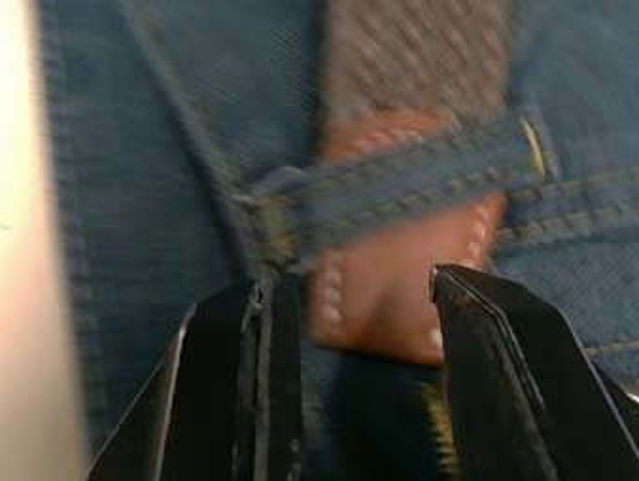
What's the additional depth of pixel column 95, row 124 compared with pixel column 369, row 122 (centimetres)?
Answer:
2.5 centimeters
Looking at this photo, what's the depth of pixel column 590, row 466 (centimetres)?
Answer:
6.1 centimeters
Which would the camera see as farther away: pixel column 333, row 317 or pixel column 167, row 31?
Answer:
Pixel column 167, row 31
